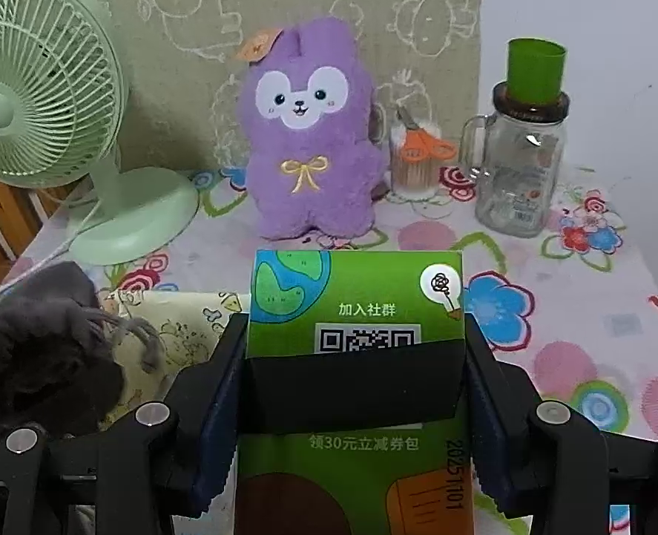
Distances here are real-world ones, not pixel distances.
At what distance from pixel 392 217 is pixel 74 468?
1.424ft

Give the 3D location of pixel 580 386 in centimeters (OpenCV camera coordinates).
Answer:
(18.9, 9.7, 30.5)

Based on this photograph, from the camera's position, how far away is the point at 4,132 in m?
0.305

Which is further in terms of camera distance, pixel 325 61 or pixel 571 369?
pixel 325 61

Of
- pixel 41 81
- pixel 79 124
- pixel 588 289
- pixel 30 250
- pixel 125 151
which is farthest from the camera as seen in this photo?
pixel 125 151

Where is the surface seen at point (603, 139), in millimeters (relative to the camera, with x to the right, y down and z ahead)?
(350, -155, 490)

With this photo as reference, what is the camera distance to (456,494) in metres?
0.086

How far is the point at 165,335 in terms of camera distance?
301 millimetres

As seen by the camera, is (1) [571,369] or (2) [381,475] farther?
(1) [571,369]

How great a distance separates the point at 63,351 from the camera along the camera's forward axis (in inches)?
5.03

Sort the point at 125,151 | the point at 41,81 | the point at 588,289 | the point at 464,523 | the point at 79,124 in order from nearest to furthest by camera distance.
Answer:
1. the point at 464,523
2. the point at 41,81
3. the point at 79,124
4. the point at 588,289
5. the point at 125,151

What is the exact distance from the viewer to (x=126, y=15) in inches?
17.73

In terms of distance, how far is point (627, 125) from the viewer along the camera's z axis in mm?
471

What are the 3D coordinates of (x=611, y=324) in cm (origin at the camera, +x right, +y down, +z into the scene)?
(24.2, 5.6, 33.9)

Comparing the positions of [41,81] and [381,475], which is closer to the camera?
[381,475]

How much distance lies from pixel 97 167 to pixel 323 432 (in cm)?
46.3

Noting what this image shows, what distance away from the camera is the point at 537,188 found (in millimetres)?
385

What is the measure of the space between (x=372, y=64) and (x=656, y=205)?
0.464 metres

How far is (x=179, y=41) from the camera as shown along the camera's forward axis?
0.472m

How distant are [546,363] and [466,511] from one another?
0.280m

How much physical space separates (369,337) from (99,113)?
0.346m

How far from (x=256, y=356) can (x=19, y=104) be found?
1.097 ft

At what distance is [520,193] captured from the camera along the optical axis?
0.395 metres
